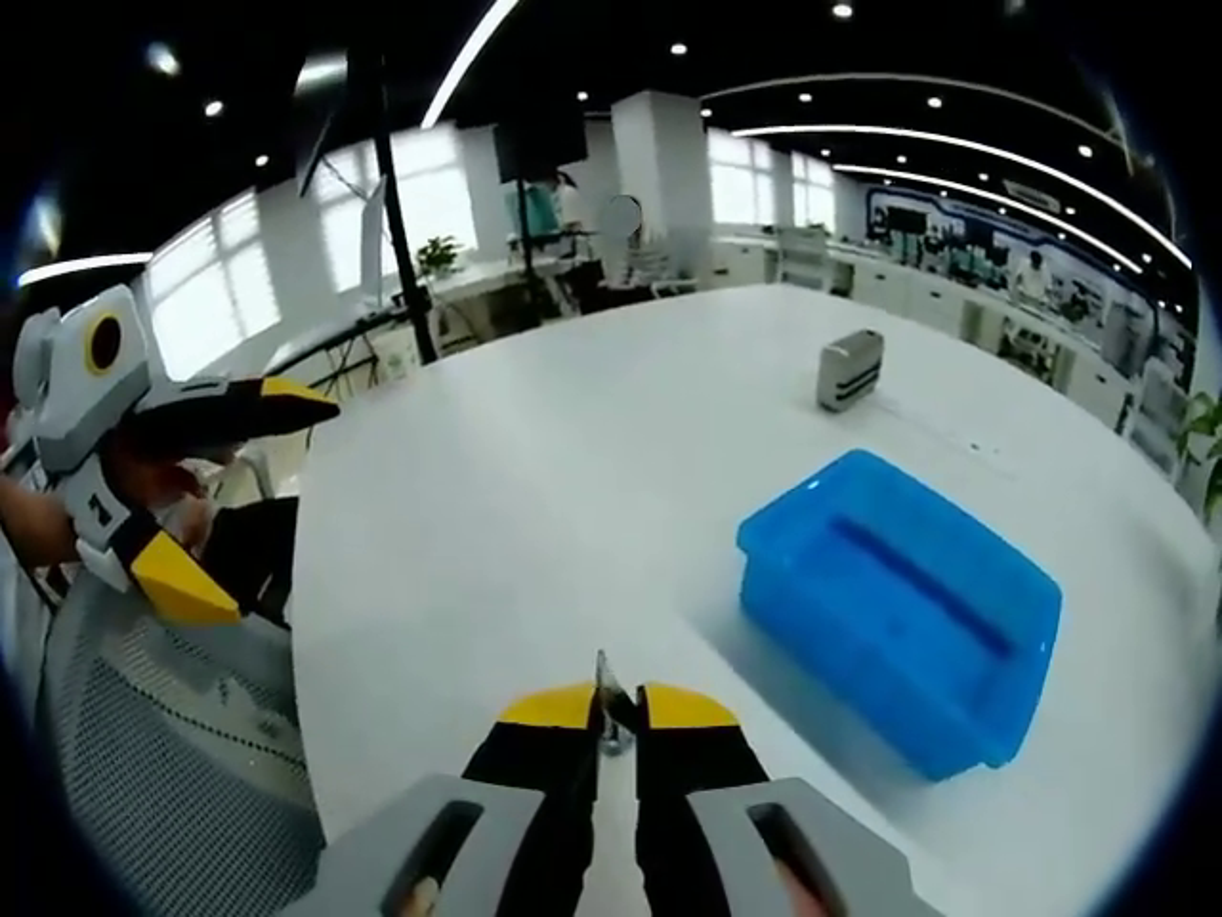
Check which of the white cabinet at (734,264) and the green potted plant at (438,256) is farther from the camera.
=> the white cabinet
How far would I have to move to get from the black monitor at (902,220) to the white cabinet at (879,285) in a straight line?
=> 309.9 cm
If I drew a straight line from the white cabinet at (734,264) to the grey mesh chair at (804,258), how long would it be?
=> 72.3 cm
